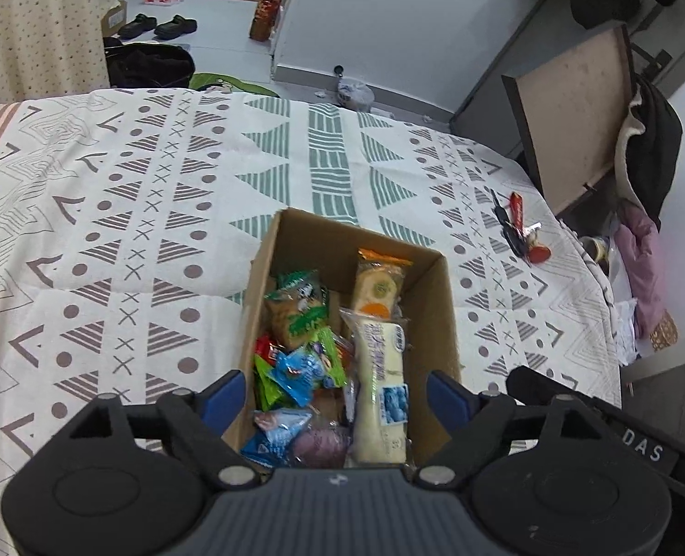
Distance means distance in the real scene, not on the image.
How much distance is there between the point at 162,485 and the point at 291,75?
1.61 meters

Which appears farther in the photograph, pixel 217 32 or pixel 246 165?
pixel 217 32

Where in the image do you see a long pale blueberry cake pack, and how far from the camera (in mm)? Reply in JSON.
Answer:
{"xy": [382, 382], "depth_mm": 249}

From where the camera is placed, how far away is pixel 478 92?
4.661ft

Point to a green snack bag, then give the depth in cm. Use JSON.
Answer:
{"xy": [297, 309], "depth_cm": 27.1}

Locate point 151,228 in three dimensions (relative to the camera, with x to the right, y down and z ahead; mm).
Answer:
(-204, -56, 325)

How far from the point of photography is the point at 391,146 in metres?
0.53

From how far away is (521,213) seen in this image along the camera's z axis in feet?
1.79

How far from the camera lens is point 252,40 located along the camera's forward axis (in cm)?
145.3

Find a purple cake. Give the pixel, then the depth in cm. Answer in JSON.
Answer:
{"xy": [322, 444], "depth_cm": 23.2}

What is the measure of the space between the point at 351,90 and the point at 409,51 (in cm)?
35.0

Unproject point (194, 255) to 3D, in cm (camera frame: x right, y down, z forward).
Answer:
(-14.9, -2.4, 32.2)

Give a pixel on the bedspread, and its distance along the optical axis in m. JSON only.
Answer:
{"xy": [134, 217], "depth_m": 0.328}

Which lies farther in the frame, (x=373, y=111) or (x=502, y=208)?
(x=373, y=111)

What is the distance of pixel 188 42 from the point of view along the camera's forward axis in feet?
4.26

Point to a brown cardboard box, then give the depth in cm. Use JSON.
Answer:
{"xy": [437, 299], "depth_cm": 29.7}

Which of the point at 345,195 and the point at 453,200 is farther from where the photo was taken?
the point at 453,200

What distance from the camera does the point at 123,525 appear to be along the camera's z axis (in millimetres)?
37

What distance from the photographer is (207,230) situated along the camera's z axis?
13.51 inches

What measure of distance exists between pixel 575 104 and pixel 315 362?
69.1cm

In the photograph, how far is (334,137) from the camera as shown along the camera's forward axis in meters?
0.49

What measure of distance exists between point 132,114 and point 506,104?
55.84 inches

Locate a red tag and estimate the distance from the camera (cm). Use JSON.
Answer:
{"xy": [516, 207], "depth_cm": 54.9}
